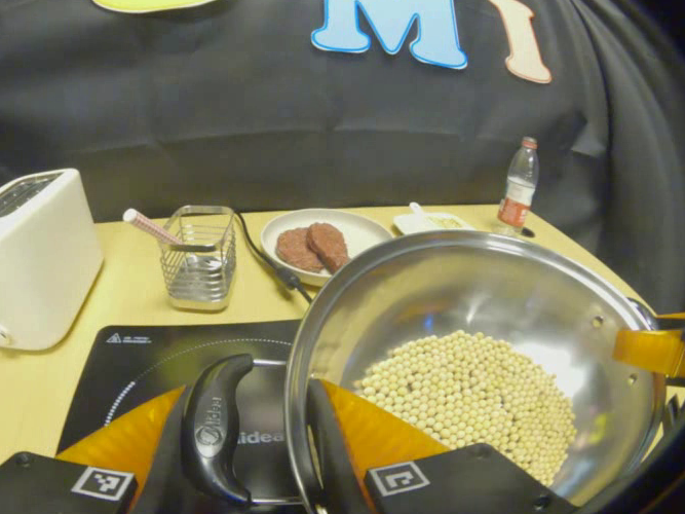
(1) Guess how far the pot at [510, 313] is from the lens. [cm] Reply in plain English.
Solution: Its depth is about 27.2 cm.
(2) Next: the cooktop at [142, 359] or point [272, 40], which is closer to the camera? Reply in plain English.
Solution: That would be the cooktop at [142, 359].
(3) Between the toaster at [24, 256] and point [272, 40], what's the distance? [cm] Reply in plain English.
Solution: I get 57.0 cm.
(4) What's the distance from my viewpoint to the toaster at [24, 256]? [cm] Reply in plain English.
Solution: I'd say 20.7 cm.
